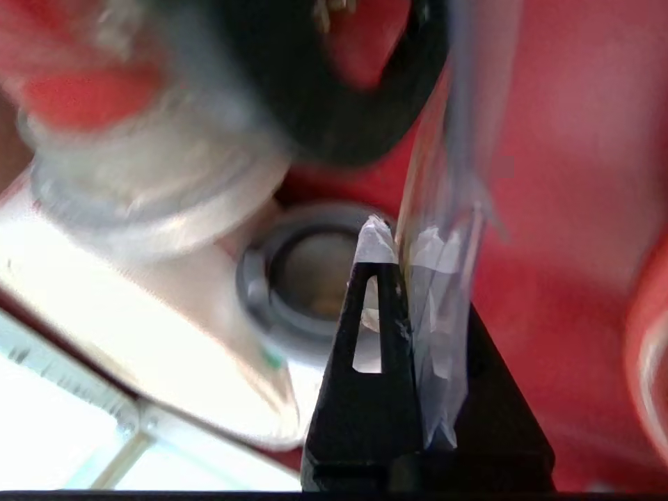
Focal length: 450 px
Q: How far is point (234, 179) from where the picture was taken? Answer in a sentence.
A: Point (234, 179) lies at roughly 163 mm from the camera.
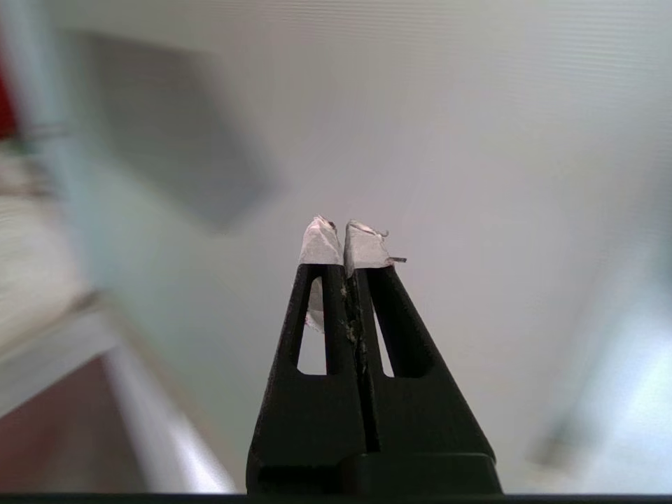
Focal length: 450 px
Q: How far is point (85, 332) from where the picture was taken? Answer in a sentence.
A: Point (85, 332) lies at roughly 615 mm from the camera.
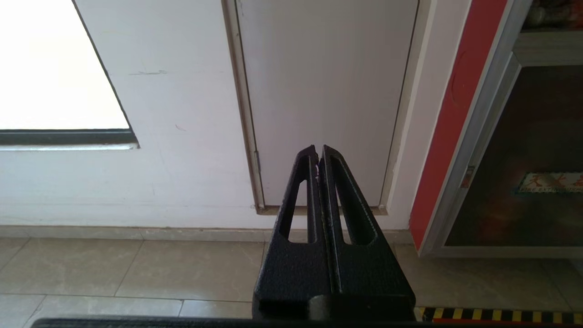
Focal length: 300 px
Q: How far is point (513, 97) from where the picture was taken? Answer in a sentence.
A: Point (513, 97) lies at roughly 734 mm from the camera.
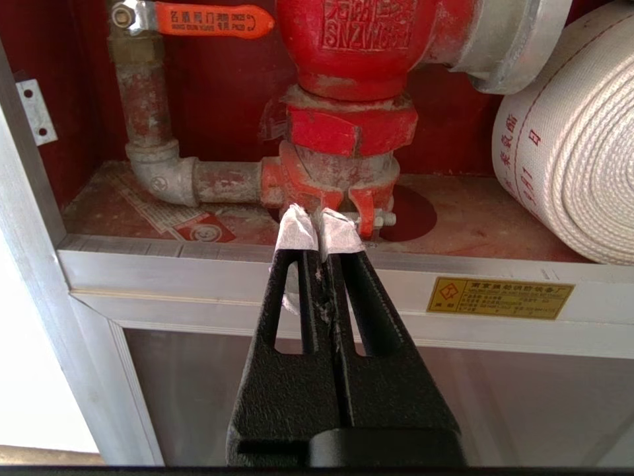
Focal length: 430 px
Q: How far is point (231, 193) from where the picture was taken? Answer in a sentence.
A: Point (231, 193) lies at roughly 339 mm from the camera.
